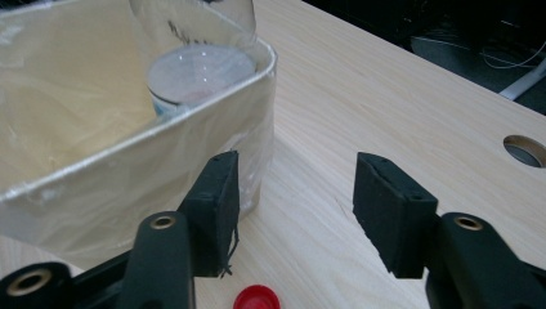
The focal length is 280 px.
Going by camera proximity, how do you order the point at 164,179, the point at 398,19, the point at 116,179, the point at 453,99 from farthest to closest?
the point at 398,19 → the point at 453,99 → the point at 164,179 → the point at 116,179

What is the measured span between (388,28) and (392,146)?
157.5cm

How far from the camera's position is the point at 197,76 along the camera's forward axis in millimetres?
163

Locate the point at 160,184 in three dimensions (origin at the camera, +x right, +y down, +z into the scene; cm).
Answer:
(-5.4, 1.5, 13.5)

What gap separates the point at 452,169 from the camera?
293mm

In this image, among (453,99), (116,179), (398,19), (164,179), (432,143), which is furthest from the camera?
(398,19)

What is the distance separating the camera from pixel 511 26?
1.75 metres

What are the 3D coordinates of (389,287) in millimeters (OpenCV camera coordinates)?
(90, 103, 215)

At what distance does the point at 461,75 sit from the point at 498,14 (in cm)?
42.3

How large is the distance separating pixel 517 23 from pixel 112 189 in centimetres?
241.8

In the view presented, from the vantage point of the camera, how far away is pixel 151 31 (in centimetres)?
23.8

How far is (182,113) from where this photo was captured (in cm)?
12.1

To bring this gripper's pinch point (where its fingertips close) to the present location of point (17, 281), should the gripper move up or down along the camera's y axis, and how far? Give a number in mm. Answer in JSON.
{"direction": "down", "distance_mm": 18}

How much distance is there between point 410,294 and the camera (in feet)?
0.70

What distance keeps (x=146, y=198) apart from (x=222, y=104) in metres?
0.06

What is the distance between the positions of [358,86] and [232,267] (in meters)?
0.28

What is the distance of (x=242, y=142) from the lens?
0.16 metres

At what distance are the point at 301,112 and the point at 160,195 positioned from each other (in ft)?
0.77

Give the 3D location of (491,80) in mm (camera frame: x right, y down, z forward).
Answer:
(1168, -394, 1483)

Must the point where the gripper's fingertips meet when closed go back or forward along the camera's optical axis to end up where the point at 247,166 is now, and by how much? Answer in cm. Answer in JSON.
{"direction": "forward", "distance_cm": 6.3}

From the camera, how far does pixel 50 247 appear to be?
118 mm

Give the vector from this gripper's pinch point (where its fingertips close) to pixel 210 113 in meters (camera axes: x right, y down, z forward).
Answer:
(-0.038, -0.025, 0.018)

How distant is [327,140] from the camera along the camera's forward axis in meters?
0.31

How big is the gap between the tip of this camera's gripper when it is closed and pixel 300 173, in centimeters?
17.2

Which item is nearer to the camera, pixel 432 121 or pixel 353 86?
pixel 432 121

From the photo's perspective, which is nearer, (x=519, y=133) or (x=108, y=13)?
(x=108, y=13)

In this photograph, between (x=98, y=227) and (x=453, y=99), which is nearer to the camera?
(x=98, y=227)
